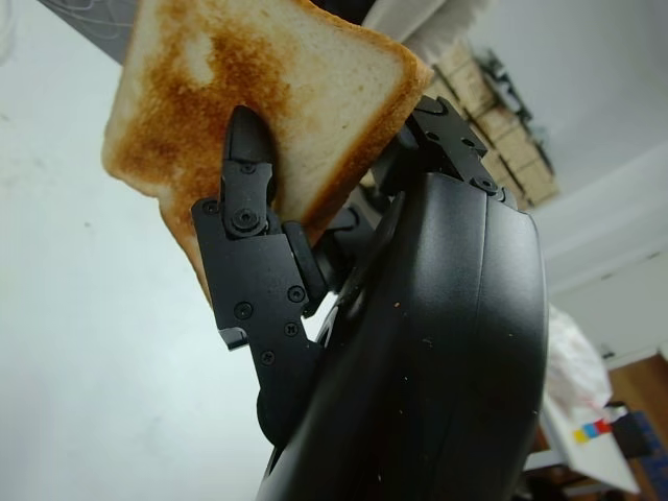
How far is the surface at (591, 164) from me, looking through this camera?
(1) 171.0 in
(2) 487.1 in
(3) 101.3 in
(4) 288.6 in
3
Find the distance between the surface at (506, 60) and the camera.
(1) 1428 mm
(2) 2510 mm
2
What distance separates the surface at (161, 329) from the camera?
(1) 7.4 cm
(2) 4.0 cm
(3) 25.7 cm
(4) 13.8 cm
3
